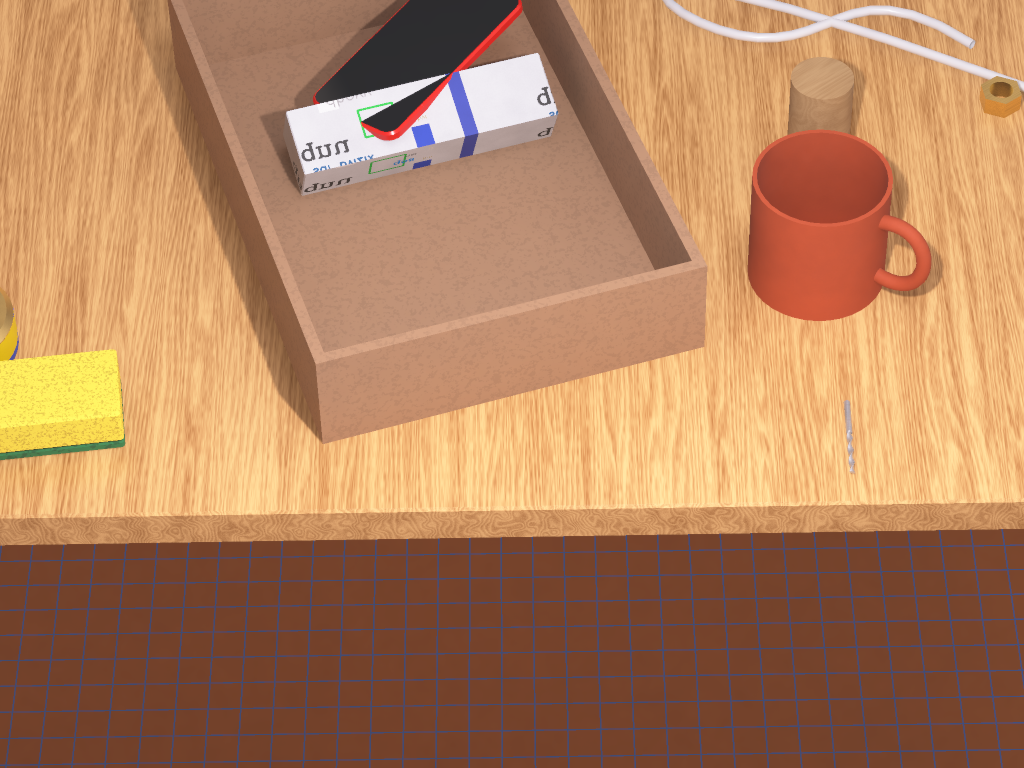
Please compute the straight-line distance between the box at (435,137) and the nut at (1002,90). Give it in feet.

About 1.3 ft.

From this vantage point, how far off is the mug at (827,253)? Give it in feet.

About 7.0 ft.

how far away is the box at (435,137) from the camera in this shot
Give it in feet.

About 7.3 ft.

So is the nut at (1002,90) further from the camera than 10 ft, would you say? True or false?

False.

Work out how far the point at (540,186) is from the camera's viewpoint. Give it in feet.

About 7.4 ft.

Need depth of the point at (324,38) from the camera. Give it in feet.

About 7.7 ft.

